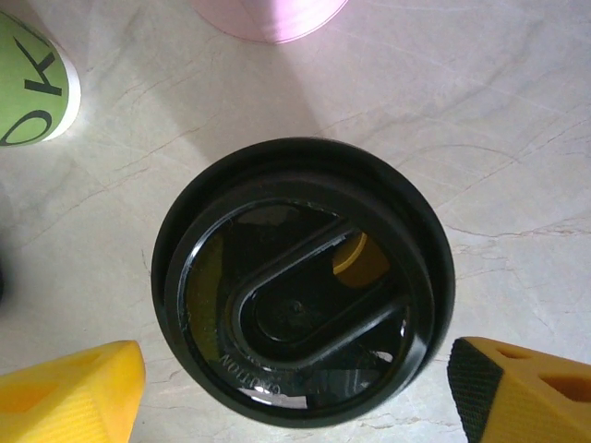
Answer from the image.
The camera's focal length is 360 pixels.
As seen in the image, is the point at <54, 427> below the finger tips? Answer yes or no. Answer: Yes.
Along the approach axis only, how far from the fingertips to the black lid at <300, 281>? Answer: 0.009 m.
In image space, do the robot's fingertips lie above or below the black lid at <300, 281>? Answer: Below.
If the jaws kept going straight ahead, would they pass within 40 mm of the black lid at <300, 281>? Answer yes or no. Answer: Yes.
